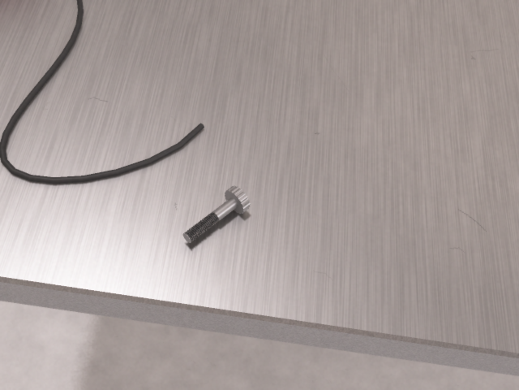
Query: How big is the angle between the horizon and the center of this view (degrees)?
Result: 58
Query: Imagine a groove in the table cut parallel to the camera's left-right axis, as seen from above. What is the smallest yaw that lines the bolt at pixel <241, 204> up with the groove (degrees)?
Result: 44
